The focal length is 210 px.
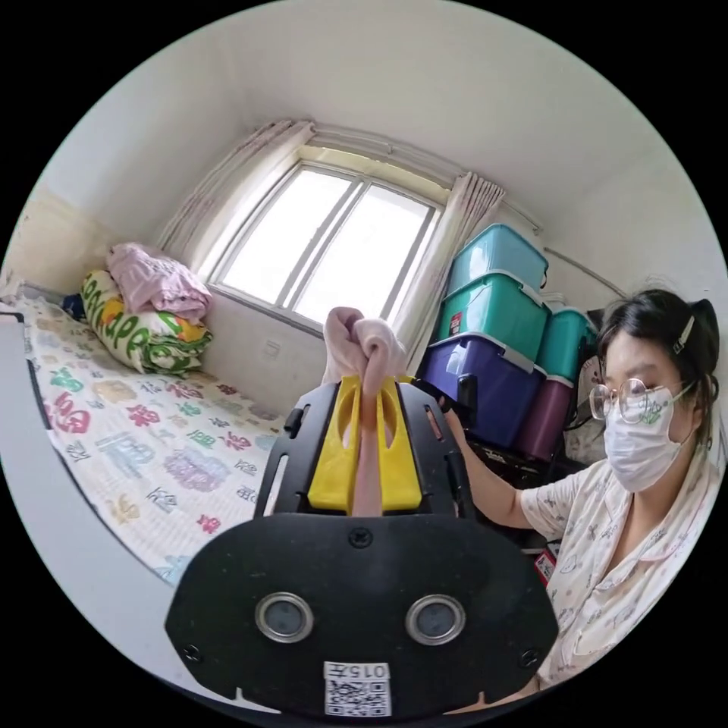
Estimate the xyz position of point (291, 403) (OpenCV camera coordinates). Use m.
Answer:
(-0.496, 0.195, 1.309)

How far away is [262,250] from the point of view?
153.8 centimetres

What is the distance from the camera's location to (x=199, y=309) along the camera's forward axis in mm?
1068

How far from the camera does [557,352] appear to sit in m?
0.756

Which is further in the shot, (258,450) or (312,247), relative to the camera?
(312,247)

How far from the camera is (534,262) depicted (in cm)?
85.0

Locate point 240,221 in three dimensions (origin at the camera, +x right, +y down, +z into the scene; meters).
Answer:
(-1.118, -1.307, 1.374)

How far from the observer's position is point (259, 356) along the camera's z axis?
128.3cm

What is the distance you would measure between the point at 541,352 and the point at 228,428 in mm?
1490

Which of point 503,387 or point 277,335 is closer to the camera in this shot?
point 503,387

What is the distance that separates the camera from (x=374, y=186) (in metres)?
1.640

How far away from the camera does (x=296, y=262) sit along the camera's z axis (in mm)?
1543

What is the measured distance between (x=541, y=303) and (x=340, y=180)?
2078mm

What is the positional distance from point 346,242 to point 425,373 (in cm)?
128.3

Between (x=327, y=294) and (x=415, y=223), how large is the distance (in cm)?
108.5

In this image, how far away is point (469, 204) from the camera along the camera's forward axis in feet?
4.367

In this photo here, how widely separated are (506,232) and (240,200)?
6.229 ft

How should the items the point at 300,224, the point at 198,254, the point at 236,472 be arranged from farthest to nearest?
the point at 300,224
the point at 198,254
the point at 236,472

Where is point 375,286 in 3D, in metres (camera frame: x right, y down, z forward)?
(0.052, -0.683, 1.623)

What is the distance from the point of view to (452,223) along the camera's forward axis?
127.8 cm

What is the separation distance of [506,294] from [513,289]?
5.4 centimetres

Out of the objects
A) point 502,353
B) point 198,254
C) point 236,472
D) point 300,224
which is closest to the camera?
point 236,472

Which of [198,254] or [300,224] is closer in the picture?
[198,254]
